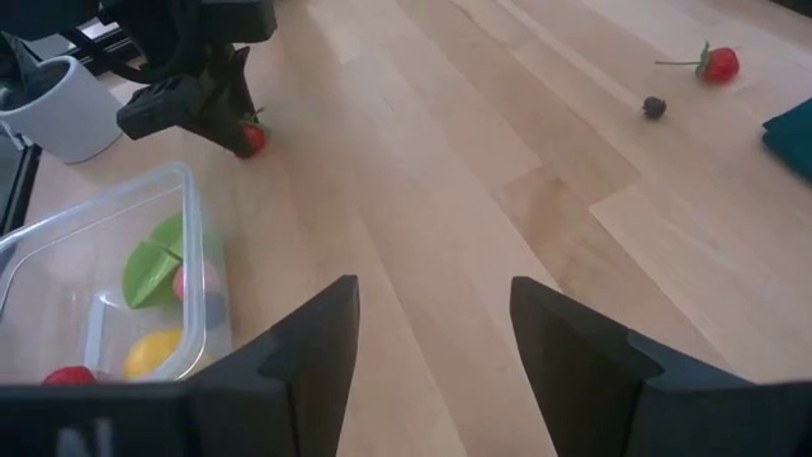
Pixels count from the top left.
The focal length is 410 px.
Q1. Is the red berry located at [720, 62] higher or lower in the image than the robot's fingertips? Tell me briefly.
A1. In the image, the red berry located at [720, 62] appears higher than the robot's fingertips.

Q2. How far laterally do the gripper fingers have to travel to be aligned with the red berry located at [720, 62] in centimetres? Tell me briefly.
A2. Approximately 22.2 cm to the right.

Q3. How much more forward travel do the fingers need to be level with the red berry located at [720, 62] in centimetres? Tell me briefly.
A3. Approx. 22.9 cm.

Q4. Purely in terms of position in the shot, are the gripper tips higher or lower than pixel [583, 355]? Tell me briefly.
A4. The gripper tips are higher in the shot.

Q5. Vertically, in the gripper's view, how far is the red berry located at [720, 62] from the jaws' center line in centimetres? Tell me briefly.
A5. Shift 6.4 cm up to line up.

